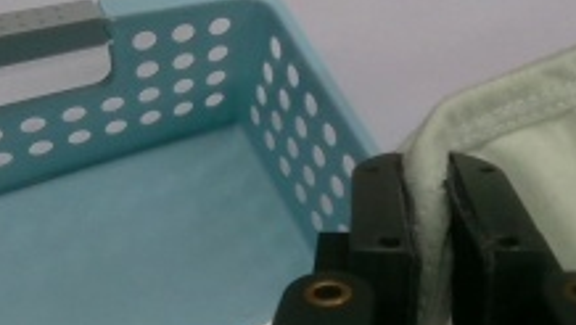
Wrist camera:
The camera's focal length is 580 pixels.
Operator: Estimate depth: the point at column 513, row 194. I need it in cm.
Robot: Around 8.7 centimetres.
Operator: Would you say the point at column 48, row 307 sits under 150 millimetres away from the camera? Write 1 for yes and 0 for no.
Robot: 0
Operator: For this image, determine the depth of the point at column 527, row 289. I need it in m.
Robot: 0.072 metres from the camera.
